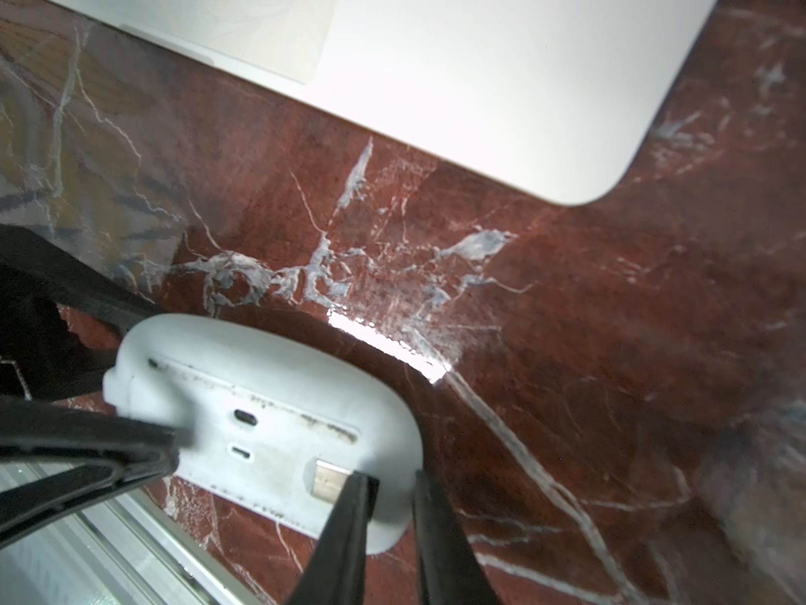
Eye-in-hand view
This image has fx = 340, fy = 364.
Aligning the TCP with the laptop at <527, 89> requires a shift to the right.
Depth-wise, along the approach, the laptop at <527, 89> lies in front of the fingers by 1 in.
